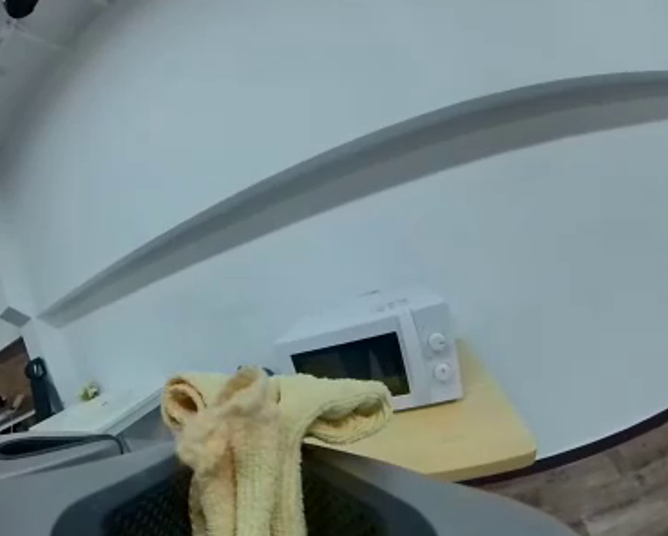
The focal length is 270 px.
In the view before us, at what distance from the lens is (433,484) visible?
68 mm

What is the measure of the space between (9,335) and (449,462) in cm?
348.6

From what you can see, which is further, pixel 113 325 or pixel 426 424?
pixel 113 325

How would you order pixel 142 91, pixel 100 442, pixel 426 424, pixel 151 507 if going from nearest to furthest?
pixel 151 507
pixel 100 442
pixel 426 424
pixel 142 91

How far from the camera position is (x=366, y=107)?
0.870 meters

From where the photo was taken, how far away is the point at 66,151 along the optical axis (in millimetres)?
1090

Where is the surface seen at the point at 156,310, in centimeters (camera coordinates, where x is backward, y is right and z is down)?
(-123.4, -92.9, 20.8)

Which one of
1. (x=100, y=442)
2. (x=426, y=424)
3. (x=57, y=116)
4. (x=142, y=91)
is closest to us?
(x=100, y=442)

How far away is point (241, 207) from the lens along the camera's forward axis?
3.692ft

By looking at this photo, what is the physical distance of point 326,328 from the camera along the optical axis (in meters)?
0.692

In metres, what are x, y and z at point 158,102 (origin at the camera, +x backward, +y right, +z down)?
(-0.976, -0.708, -0.770)

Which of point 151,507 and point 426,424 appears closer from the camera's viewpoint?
point 151,507

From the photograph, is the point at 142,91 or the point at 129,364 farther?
the point at 129,364

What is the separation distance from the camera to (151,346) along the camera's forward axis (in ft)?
4.140

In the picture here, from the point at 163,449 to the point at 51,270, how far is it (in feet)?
6.773

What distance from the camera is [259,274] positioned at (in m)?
1.134

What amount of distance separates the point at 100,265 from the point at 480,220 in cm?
172.9

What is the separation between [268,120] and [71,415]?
1786mm

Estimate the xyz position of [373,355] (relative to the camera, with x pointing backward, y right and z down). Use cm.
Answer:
(-64.6, 10.0, 20.4)

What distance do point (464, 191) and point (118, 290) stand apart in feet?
5.797

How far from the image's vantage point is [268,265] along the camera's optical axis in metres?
1.127

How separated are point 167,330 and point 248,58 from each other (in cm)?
131.4

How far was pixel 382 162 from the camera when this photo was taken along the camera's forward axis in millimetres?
1039
